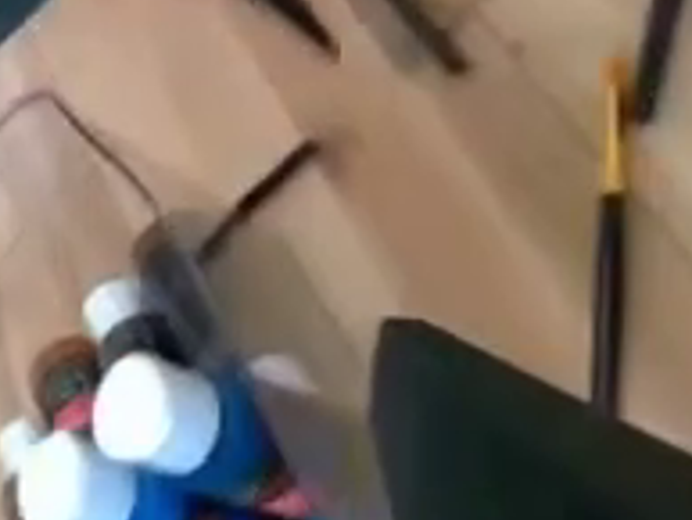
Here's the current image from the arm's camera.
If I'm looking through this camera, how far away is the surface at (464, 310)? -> 37.3 centimetres
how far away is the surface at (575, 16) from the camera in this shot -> 37.8 centimetres
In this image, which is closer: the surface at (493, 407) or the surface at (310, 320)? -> the surface at (493, 407)
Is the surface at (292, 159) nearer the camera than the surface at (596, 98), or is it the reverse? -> the surface at (596, 98)
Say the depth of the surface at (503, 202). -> 37.5 centimetres
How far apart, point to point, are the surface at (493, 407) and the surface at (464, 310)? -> 28.2 centimetres
